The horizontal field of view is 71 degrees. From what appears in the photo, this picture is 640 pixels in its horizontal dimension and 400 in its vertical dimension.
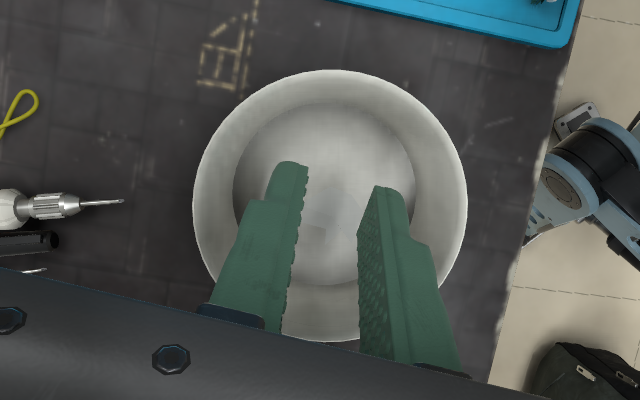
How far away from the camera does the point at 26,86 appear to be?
17.8cm

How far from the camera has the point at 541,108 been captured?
190 mm

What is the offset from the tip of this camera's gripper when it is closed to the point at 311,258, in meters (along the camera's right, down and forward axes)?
(-0.008, 0.025, 0.040)

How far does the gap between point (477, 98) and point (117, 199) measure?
0.15 metres

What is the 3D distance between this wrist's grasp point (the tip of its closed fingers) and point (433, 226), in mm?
44

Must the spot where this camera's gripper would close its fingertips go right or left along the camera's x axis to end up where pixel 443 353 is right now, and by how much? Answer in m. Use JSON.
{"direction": "right", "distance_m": 0.020}

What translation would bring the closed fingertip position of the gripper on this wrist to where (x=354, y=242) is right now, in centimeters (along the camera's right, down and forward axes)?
(1.0, 1.8, 3.9)

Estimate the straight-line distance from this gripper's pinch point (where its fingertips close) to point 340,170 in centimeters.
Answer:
3.7

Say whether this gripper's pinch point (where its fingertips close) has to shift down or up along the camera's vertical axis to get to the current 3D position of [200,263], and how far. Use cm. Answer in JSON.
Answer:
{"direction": "down", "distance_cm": 2.7}

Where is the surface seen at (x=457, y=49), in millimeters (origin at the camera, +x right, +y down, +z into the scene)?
(56, -62, 185)

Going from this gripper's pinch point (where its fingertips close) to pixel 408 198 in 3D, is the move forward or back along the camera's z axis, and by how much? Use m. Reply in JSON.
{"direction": "forward", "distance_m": 0.038}

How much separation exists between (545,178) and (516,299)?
1.781 feet

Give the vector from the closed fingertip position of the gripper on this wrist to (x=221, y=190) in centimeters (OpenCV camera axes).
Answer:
(-4.2, -0.4, 1.8)

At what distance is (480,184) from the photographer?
193 millimetres

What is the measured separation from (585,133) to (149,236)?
1.781ft

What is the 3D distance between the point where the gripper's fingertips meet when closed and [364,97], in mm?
41

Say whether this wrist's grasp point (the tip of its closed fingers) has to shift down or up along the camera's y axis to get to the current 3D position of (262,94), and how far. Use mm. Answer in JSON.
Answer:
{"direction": "up", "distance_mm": 34}

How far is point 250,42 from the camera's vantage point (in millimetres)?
180

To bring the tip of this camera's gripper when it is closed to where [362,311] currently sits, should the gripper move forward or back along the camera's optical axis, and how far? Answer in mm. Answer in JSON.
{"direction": "back", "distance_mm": 33}

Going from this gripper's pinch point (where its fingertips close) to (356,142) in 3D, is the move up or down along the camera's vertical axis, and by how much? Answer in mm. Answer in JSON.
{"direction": "up", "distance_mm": 24}
